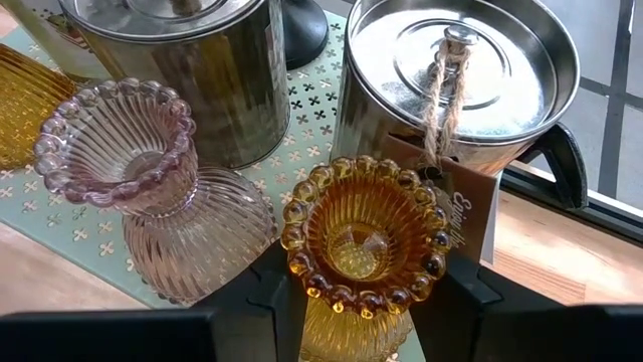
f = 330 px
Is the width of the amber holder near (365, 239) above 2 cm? Yep.
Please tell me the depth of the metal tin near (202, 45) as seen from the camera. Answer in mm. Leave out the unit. 105
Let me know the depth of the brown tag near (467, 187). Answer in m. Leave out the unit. 0.10
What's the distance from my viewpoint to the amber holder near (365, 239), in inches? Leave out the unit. 4
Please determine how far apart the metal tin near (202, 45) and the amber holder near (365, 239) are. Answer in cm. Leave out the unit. 8
